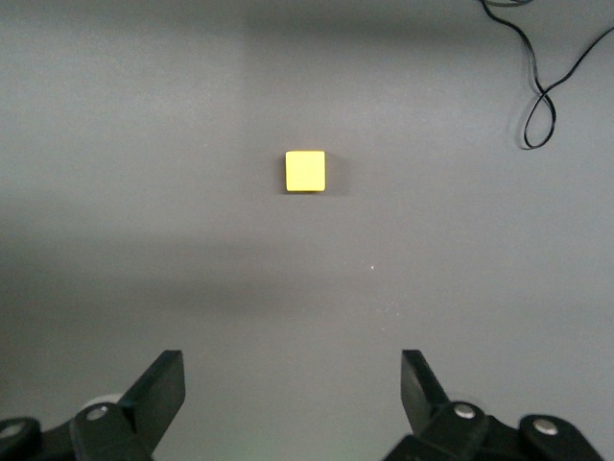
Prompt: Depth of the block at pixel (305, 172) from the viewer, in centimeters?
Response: 47.1 cm

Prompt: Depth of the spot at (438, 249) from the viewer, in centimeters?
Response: 54.1 cm

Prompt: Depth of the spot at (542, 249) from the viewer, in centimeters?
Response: 53.8 cm

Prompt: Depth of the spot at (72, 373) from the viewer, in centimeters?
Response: 59.8 cm

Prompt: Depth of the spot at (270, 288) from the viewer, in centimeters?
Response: 56.0 cm

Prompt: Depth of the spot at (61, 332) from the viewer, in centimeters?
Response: 58.3 cm

